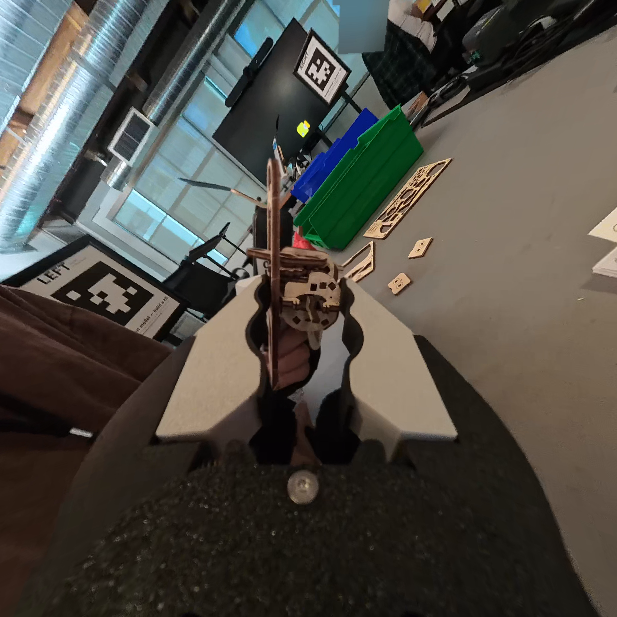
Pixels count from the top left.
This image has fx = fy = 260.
[INFO] point (385,201) observed depth (m): 0.5
[INFO] point (173,128) camera depth (m): 4.5
[INFO] point (259,411) compared to point (102,77), nearer: point (259,411)
